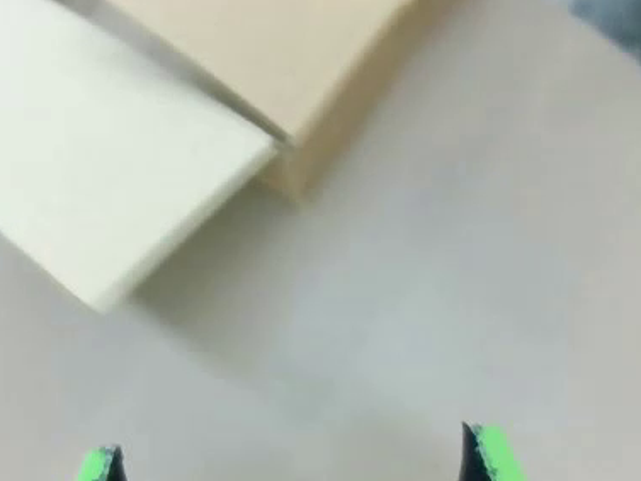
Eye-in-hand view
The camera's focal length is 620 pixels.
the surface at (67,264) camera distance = 232 millimeters
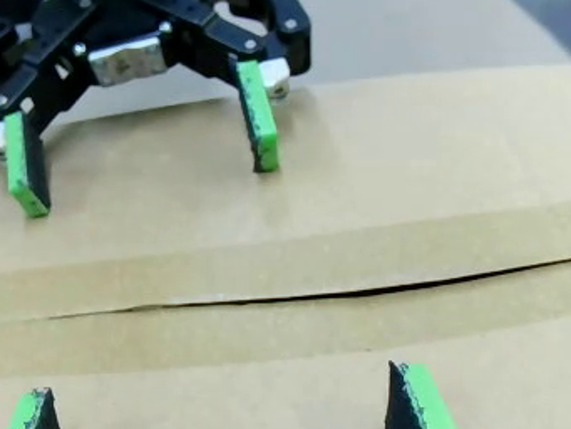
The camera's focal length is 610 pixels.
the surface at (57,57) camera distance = 237 millimeters
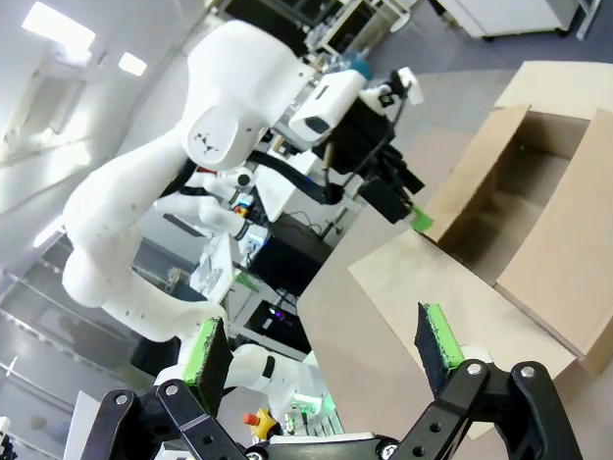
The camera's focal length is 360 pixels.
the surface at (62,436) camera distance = 2175 millimeters
